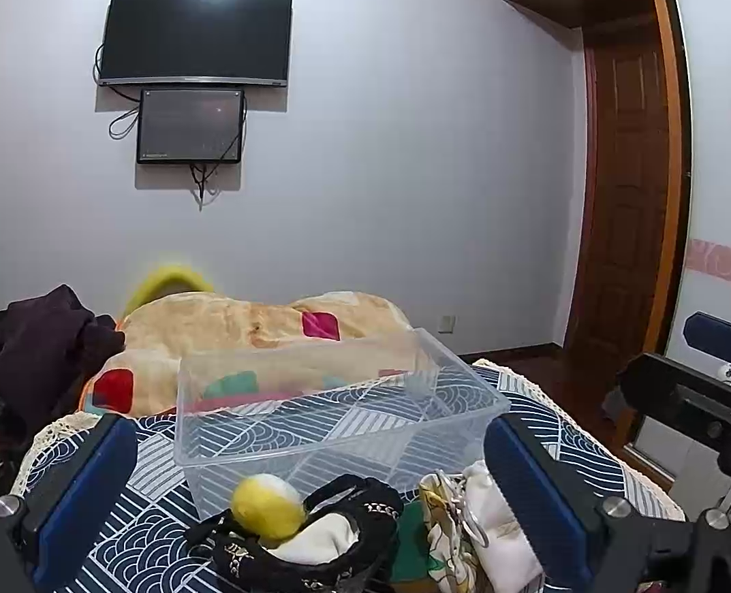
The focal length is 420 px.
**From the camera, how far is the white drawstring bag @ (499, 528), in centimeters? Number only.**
22

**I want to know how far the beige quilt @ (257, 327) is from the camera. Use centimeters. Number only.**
87

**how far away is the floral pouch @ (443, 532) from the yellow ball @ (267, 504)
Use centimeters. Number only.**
11

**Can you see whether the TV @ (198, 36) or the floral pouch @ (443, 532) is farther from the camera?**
TV

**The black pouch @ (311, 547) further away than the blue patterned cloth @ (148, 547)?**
no

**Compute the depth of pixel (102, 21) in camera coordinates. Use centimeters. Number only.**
114

